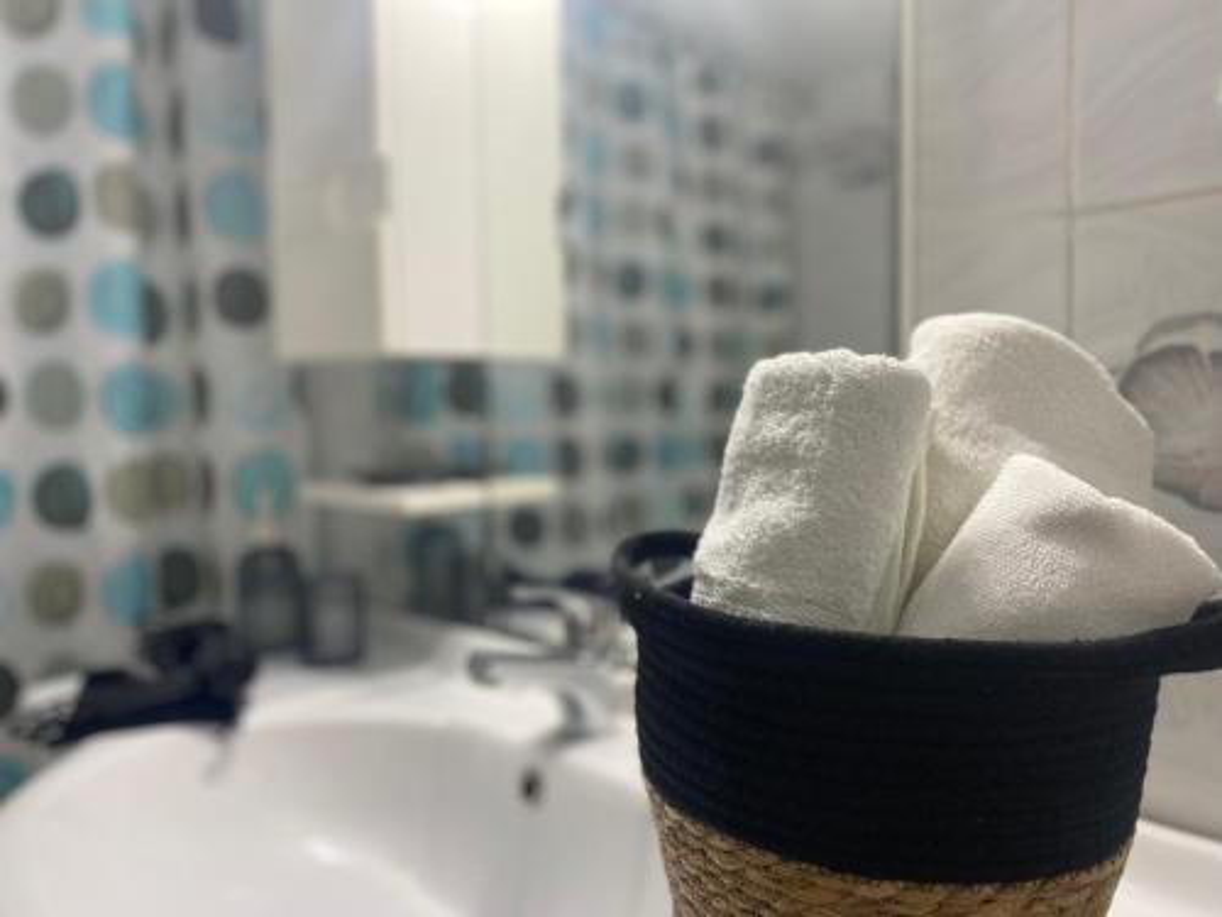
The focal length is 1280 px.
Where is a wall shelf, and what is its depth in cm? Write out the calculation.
Location: (428, 495)
Endpoints: (301, 497), (558, 492)
Size in the image = sqrt((558 - 301)^2 + (497 - 492)^2) = 257 px
True size ≈ 26.6 cm
Depth = focal length * true size / size in the image = 1280 * 26.6 / 257 = 132.5 cm
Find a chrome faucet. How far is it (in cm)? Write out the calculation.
Location: (568, 659)
Endpoints: (512, 600), (614, 707)
Size in the image = sqrt((614 - 512)^2 + (707 - 600)^2) = 148 px
True size ≈ 12.5 cm
Depth = focal length * true size / size in the image = 1280 * 12.5 / 148 = 108.1 cm
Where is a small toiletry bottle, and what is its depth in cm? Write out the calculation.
Location: (270, 585)
Endpoints: (265, 492), (274, 649)
Size in the image = sqrt((274 - 265)^2 + (649 - 492)^2) = 157 px
True size ≈ 17.1 cm
Depth = focal length * true size / size in the image = 1280 * 17.1 / 157 = 139.4 cm
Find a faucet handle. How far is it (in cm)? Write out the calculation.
Location: (575, 615)
Endpoints: (516, 585), (617, 637)
Size in the image = sqrt((617 - 516)^2 + (637 - 585)^2) = 114 px
True size ≈ 9.9 cm
Depth = focal length * true size / size in the image = 1280 * 9.9 / 114 = 111.2 cm
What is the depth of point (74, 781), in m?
1.006
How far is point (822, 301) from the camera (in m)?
0.993
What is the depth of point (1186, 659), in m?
0.567
